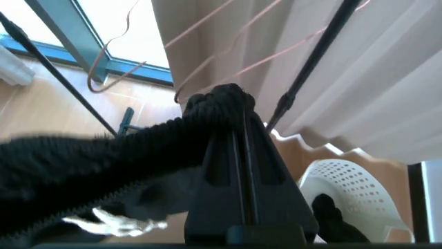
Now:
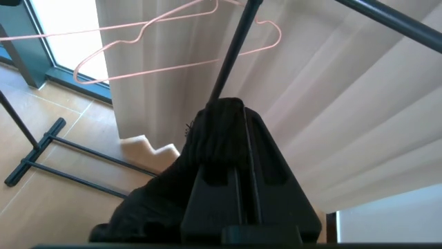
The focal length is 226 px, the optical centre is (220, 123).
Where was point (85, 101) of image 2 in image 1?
[144, 87]
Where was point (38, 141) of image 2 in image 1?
[117, 131]
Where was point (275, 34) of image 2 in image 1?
out of view
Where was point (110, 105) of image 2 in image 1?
[167, 86]
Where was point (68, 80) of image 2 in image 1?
[125, 70]
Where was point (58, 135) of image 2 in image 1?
[131, 124]
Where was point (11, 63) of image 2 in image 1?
[76, 64]
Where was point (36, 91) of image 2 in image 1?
[102, 86]
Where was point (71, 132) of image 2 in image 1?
[140, 118]
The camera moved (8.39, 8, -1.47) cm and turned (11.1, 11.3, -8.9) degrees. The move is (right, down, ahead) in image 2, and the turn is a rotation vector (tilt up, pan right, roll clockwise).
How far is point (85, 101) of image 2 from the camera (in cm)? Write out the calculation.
In image 1: (144, 87)
Lens distortion: small
Without the rotation = (144, 87) rotated by (-11.1, -11.3, 8.9) degrees = (96, 114)
Parallax in y = 114 - 101 = 13 px
Pixels from centre = 114 - 123 = -9 px
Depth = (focal length * move down - pixels from centre * move ahead) / parallax = (226 * 8 - (-9) * (-1.47)) / 13 = (1808 - 13.23) / 13 = 1794.77 / 13 = 138.1 cm
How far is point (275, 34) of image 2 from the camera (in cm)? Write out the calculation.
In image 1: out of view, so can't triangulate
Depth by eye ≈ 59.8 cm
